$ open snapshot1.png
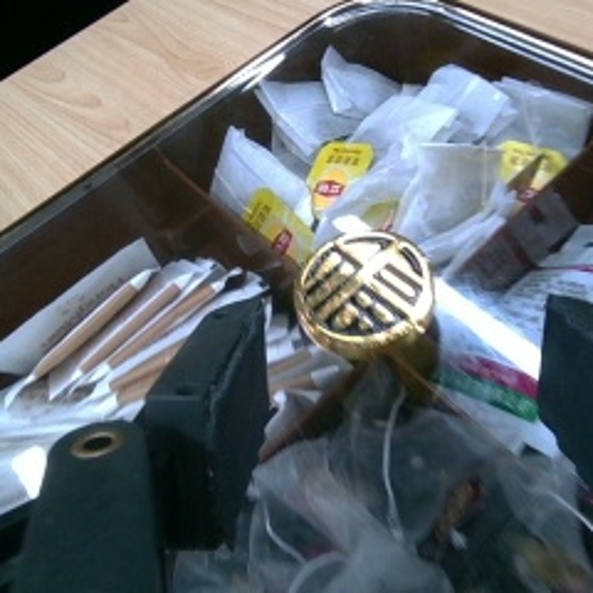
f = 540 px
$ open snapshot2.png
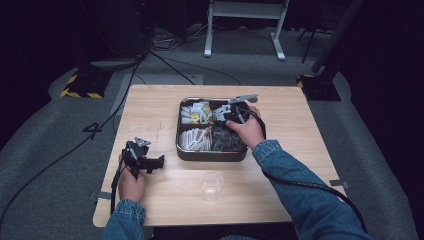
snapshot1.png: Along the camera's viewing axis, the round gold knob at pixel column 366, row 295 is 0.127 meters out.
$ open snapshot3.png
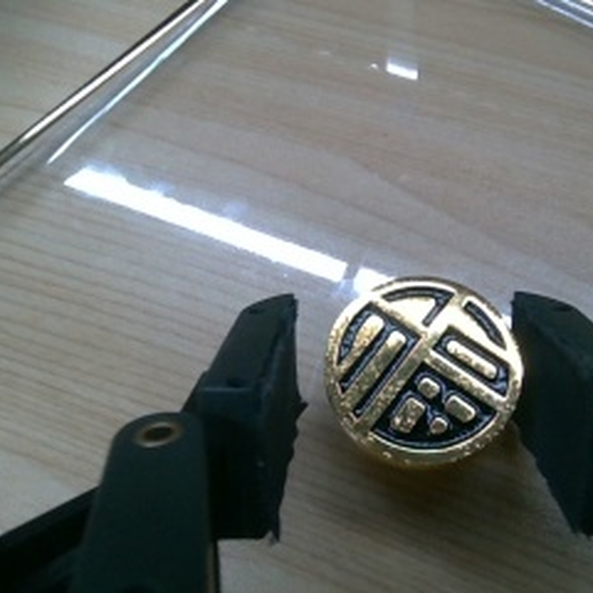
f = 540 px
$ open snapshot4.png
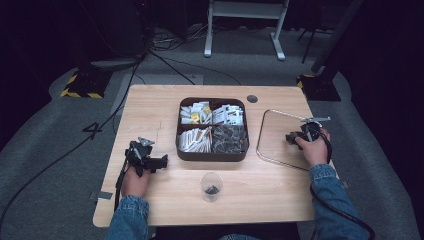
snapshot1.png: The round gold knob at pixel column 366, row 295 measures 0.033 meters across.
